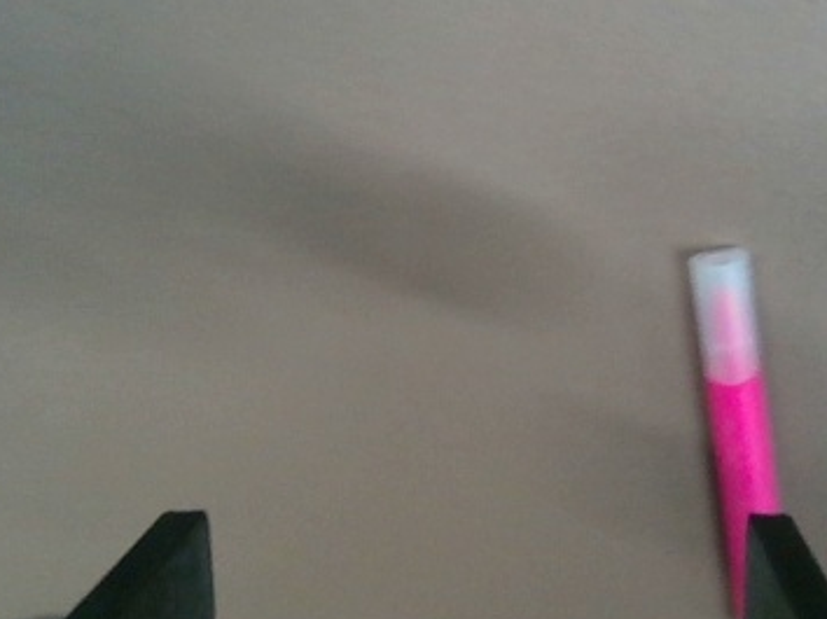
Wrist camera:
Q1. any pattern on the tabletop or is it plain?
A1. plain, just soft shadows

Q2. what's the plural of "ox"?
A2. oxen

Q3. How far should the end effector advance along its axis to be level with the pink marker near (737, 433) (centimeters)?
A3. Around 10 cm forward.

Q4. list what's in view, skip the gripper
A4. pink marker with translucent cap, greyish-brown surface, dark sliver at bottom edge

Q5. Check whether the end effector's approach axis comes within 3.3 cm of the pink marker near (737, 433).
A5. nope

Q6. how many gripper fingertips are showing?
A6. Two gripper fingertips are showing.

